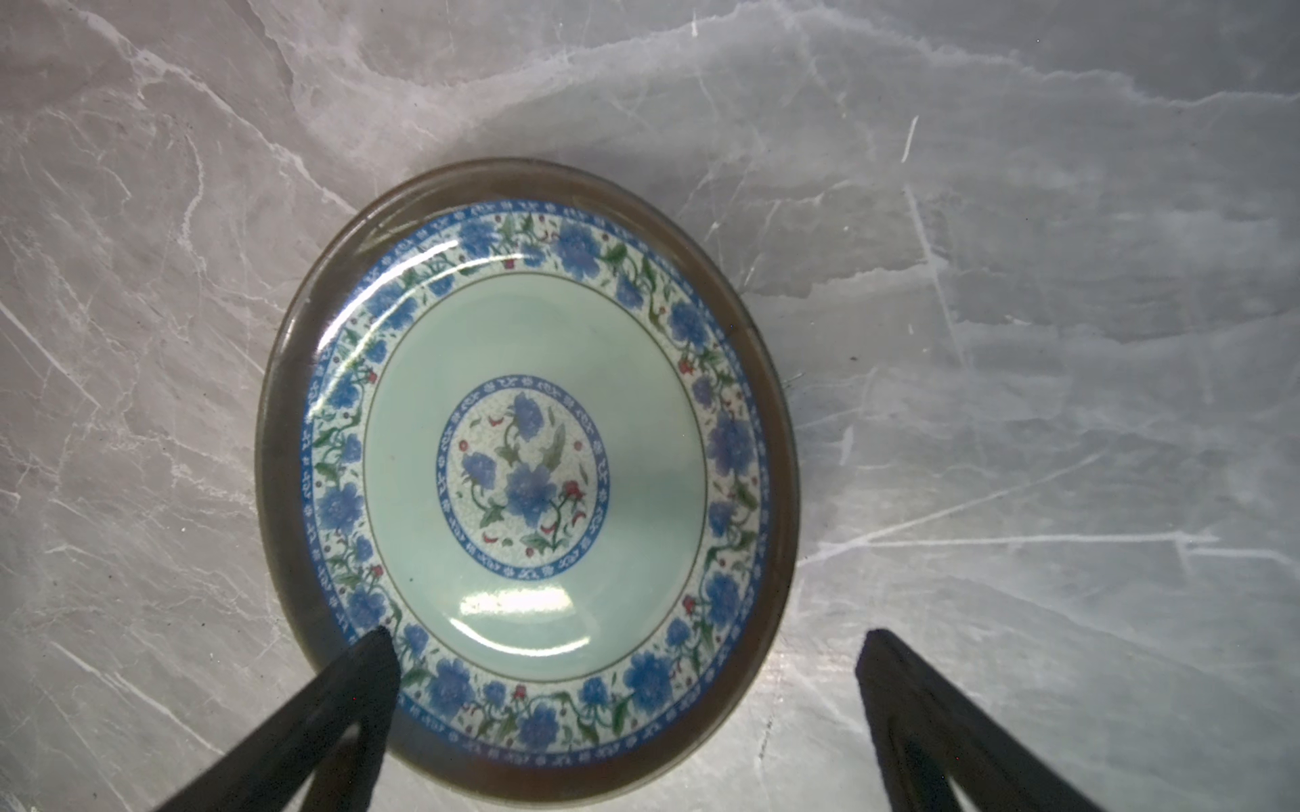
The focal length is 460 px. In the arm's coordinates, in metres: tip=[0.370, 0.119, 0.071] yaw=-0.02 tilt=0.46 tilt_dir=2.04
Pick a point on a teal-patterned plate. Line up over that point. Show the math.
Teal-patterned plate: at (534, 450)
Where the gripper would land: (651, 595)
Error right in the image ~ -0.034 m
Error up in the image ~ 0.033 m
Image right, in the arm's axes = (cos(yaw), sin(yaw)) = (cos(-0.02), sin(-0.02)) = (1.000, -0.020)
Image up, in the arm's axes = (-sin(yaw), cos(yaw)) = (0.020, 1.000)
Move = error right * image right + error up * image up = -0.034 * (1.000, -0.020) + 0.033 * (0.020, 1.000) = (-0.033, 0.034) m
Goal = tip + move = (0.370, 0.119) + (-0.033, 0.034) = (0.337, 0.153) m
Distance to move = sqrt((-0.033)**2 + 0.034**2) = 0.047 m
Already lined up (within 0.02 m)? 0.047 >= 0.02, so no
